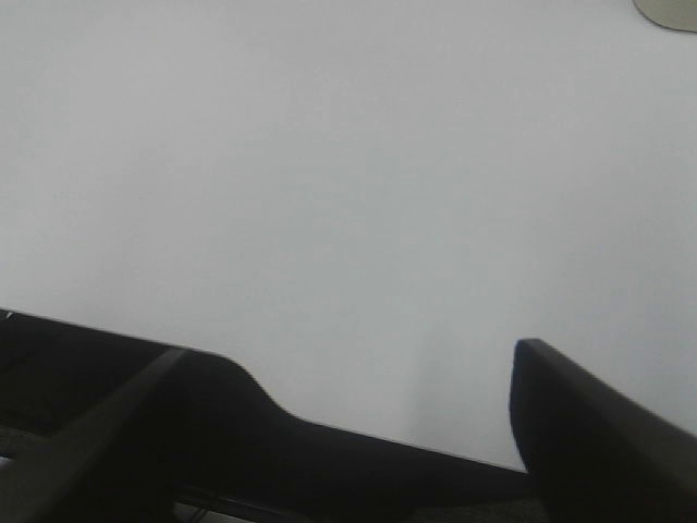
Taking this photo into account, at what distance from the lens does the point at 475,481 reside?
29.0cm

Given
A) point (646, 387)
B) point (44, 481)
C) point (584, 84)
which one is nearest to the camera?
point (44, 481)

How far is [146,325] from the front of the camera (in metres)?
0.329

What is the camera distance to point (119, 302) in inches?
13.15

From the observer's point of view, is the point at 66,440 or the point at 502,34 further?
the point at 502,34

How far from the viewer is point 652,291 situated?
31.8 centimetres

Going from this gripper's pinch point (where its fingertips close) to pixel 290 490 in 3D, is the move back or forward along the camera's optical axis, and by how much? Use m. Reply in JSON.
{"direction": "forward", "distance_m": 0.174}

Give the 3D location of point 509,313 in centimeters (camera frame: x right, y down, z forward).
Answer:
(9.3, 4.1, 31.9)

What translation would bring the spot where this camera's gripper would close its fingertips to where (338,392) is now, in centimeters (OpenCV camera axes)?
(-0.6, 5.4, 19.0)

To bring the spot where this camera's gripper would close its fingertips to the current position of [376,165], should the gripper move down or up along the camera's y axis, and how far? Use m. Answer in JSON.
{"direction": "up", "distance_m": 0.082}

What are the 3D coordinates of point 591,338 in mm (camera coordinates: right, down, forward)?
(138, 54, 311)

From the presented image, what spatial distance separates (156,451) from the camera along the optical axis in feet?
0.317

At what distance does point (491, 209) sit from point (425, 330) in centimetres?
8.7

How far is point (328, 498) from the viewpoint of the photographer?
0.292 m

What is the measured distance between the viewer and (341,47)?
38.1 centimetres

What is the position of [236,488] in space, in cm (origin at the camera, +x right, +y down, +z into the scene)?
(-6.0, 13.3, 29.6)

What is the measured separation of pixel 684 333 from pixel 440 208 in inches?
6.03

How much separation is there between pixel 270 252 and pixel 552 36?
0.790 feet

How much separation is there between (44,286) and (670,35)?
0.439 meters

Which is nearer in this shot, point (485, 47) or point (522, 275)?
point (522, 275)

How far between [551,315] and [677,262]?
3.22 inches

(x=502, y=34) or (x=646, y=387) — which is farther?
(x=502, y=34)

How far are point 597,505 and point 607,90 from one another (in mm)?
335

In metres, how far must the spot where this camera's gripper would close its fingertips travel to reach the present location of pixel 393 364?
0.198

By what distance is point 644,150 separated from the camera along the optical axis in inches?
13.60

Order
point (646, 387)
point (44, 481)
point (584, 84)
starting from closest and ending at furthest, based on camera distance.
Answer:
point (44, 481) → point (646, 387) → point (584, 84)

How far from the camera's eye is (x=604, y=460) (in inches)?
3.25
